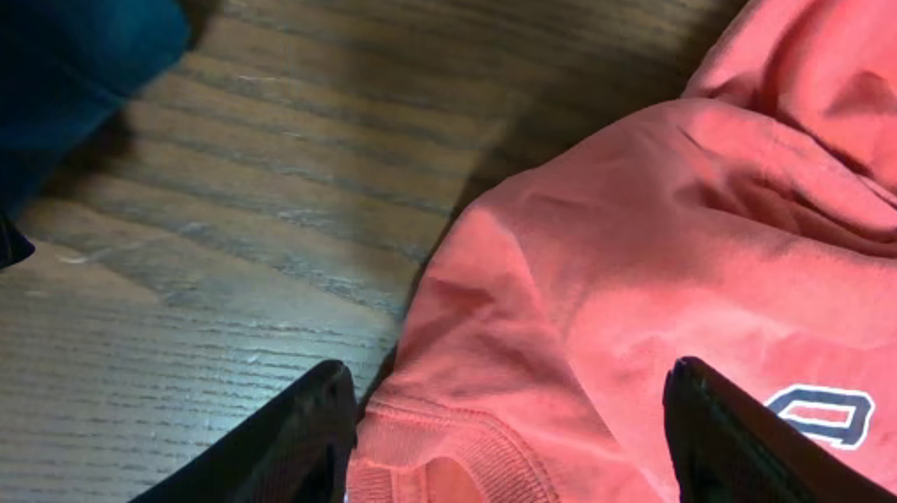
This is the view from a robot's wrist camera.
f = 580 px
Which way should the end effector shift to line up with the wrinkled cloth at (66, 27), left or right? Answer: left
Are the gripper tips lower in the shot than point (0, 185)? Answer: yes
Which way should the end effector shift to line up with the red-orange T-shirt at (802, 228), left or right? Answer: right
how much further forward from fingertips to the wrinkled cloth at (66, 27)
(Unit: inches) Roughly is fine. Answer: approx. 2 inches
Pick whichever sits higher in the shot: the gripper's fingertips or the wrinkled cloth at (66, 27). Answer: the wrinkled cloth at (66, 27)
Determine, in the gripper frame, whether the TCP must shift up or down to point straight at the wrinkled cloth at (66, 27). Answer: up
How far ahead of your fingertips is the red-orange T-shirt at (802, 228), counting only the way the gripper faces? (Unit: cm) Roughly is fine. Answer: approx. 6 centimetres
